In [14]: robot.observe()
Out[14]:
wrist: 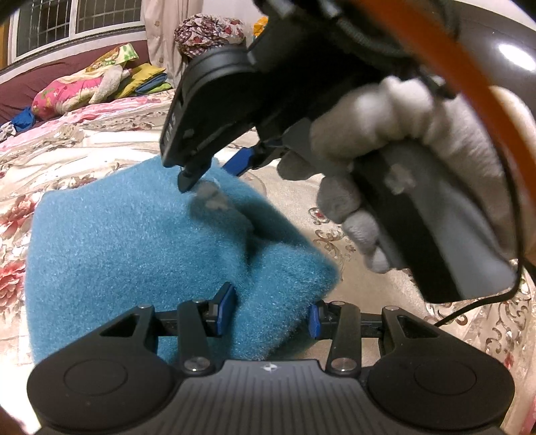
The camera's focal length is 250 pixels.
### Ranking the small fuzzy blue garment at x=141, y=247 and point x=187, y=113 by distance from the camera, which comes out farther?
the small fuzzy blue garment at x=141, y=247

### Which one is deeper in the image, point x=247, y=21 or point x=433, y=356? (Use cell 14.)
point x=247, y=21

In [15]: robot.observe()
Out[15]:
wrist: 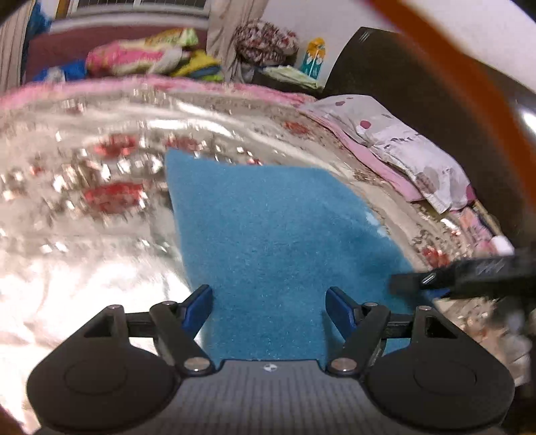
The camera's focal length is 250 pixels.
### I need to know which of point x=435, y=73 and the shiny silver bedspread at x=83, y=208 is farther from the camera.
point x=435, y=73

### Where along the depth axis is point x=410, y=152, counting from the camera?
61.0 centimeters

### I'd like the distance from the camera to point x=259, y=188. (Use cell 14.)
36.0 centimeters

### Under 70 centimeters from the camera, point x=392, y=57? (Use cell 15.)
no

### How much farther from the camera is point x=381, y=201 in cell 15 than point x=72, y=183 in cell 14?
18.8 centimeters

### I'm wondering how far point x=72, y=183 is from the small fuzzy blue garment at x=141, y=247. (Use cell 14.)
31.8 centimeters

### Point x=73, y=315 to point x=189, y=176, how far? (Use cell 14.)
11.7 centimeters

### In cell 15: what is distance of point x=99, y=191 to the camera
27.0 centimeters

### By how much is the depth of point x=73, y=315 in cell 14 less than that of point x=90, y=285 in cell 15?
6.8 centimeters

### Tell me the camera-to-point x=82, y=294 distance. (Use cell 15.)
16.7 centimeters

